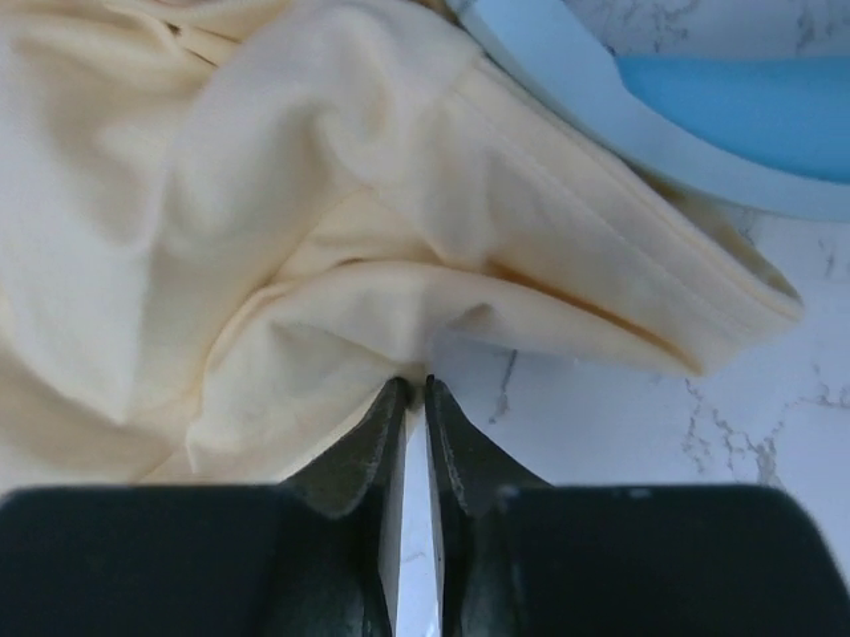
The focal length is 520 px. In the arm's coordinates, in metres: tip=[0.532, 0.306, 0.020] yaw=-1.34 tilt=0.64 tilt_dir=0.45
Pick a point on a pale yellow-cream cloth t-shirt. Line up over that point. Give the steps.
Pale yellow-cream cloth t-shirt: pixel (260, 193)
Spot straight below the gripper: (415, 392)
Gap right in the image ≈ -0.035 m
Gap up in the image ≈ 0.057 m
Image right, in the arm's axes = (cos(yaw), sin(yaw)) = (cos(-1.34), sin(-1.34)) = (0.229, -0.973)
Image up, in the arm's axes = (-sin(yaw), cos(yaw)) = (0.973, 0.229)
Move = gap right × image right + gap up × image up = -0.035 × (0.229, -0.973) + 0.057 × (0.973, 0.229) = (0.047, 0.047) m
New position = tip + move = (0.532, 0.306) + (0.047, 0.047) = (0.579, 0.353) m
Length of the move = √(0.047² + 0.047²) = 0.066 m
Already lined up (within 0.02 m)? 0.066 ≥ 0.02, so no
